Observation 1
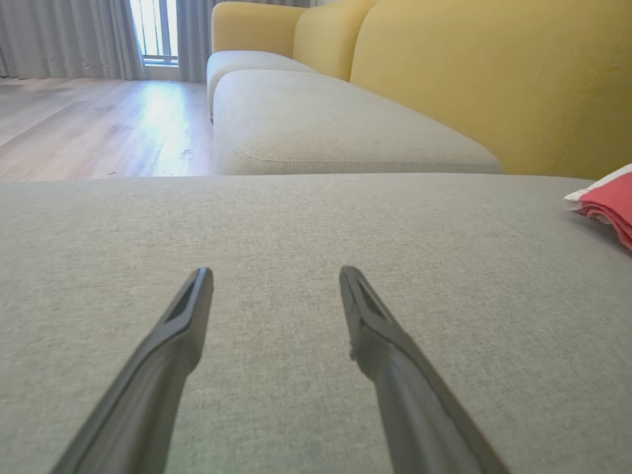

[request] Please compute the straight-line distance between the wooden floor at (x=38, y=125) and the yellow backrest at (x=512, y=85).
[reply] Roughly 212.2 cm.
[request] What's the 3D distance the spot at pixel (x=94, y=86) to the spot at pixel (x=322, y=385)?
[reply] My estimate is 340.0 cm.
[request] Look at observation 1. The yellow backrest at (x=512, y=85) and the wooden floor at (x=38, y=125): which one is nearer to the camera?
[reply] the yellow backrest
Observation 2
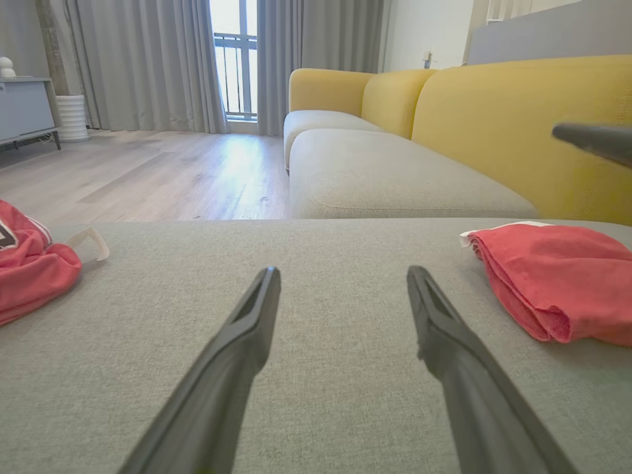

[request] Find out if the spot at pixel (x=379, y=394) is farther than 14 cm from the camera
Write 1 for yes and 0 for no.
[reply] 1
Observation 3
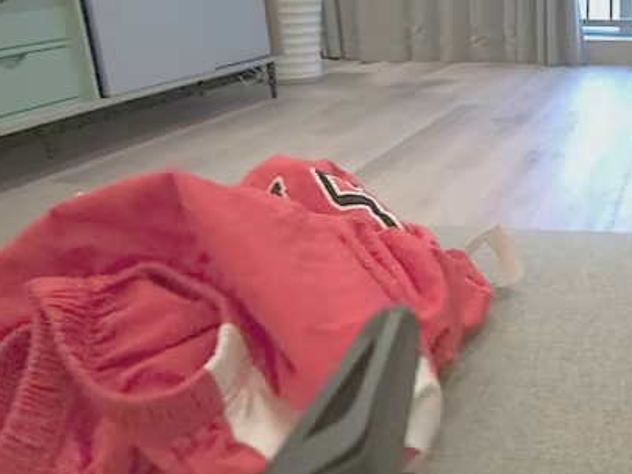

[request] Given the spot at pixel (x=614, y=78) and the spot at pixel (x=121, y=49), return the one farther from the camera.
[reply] It's the spot at pixel (x=614, y=78).
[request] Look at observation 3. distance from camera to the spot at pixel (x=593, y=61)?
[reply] Close to 366.7 cm.
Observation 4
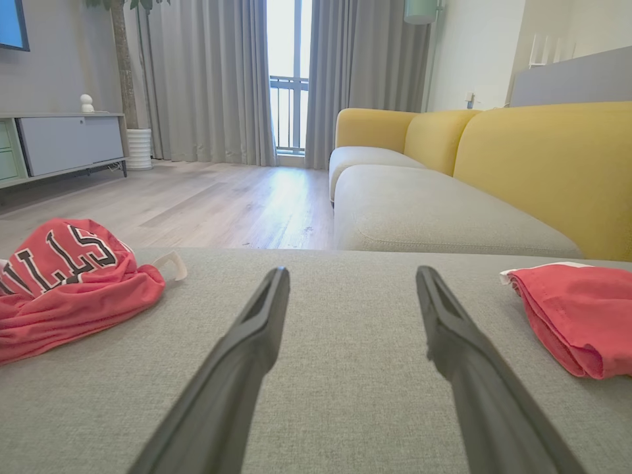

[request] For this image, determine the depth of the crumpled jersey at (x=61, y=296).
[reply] About 27.7 cm.
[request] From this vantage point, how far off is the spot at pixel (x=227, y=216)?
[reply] About 193.1 cm.
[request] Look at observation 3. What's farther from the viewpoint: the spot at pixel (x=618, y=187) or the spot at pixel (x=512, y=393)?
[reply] The spot at pixel (x=618, y=187) is deeper.
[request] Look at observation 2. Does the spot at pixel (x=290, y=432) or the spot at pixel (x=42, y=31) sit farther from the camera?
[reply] I'd go with the spot at pixel (x=42, y=31).
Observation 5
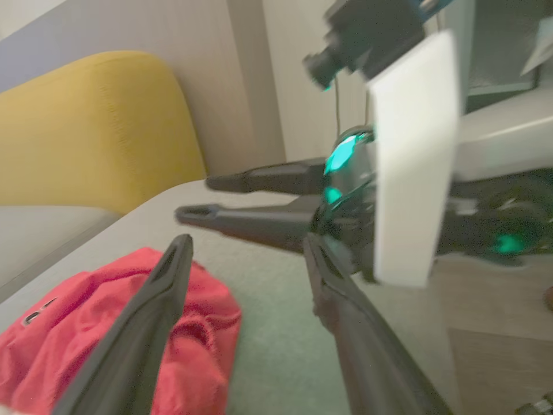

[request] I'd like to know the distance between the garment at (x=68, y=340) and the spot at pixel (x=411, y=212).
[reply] That's roughly 21.9 cm.
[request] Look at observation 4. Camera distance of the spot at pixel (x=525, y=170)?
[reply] Close to 101.2 cm.
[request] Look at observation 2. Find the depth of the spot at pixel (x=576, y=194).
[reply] Close to 67.6 cm.
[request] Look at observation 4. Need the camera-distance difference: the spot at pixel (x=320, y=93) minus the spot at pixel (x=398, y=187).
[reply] 251.5 cm more distance.
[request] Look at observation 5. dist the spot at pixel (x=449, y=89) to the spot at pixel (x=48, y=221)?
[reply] Roughly 79.5 cm.
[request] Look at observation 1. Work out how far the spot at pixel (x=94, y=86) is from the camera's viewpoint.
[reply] Around 258.4 cm.
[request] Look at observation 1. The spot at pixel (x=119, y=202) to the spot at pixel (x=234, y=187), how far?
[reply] Somewhere around 10.8 cm.
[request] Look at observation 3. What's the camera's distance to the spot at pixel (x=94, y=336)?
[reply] Estimated at 30.0 cm.
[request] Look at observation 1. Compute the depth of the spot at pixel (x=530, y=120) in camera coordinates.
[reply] Estimated at 69.6 cm.
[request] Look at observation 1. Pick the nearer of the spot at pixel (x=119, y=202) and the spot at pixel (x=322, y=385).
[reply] That's the spot at pixel (x=322, y=385).
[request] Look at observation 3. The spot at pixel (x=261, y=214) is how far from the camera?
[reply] About 29.8 cm from the camera.
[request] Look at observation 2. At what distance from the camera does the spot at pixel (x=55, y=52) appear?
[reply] The spot at pixel (x=55, y=52) sits about 265.6 cm away.
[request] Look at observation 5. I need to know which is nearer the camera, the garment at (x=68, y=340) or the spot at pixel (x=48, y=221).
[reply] The garment at (x=68, y=340), it seems.
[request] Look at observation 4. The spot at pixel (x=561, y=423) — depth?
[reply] Roughly 20.2 cm from the viewpoint.
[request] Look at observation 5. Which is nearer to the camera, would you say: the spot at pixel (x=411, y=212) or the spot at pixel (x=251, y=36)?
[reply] That would be the spot at pixel (x=411, y=212).
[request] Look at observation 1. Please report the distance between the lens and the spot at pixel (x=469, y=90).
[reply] The camera is 84.7 cm from the spot at pixel (x=469, y=90).
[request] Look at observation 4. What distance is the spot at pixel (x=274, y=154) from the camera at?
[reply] Approximately 380.8 cm.
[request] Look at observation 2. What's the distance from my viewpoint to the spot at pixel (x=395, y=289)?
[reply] It's 29.4 cm away.
